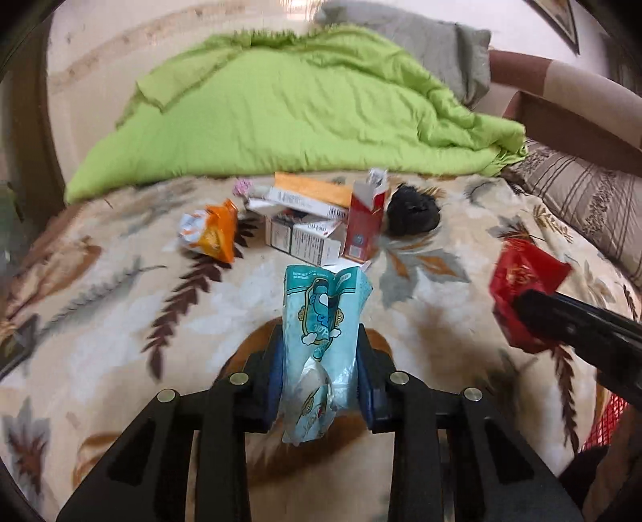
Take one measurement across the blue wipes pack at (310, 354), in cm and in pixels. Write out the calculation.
Actual span ~ 3.0 cm
Opposite edges: (283, 352), (355, 358)
Apparent span = sqrt((355 - 283)**2 + (358 - 352)**2) = 72 px
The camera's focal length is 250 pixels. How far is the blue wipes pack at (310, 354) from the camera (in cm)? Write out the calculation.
Distance from the camera = focal length * actual span / apparent span = 250 * 3.0 / 72 = 10.4 cm
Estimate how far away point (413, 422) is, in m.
0.055
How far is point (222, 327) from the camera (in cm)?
18.7
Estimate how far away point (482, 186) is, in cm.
47.8
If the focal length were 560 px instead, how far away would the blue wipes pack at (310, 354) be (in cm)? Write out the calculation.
Distance from the camera = focal length * actual span / apparent span = 560 * 3.0 / 72 = 23.3 cm
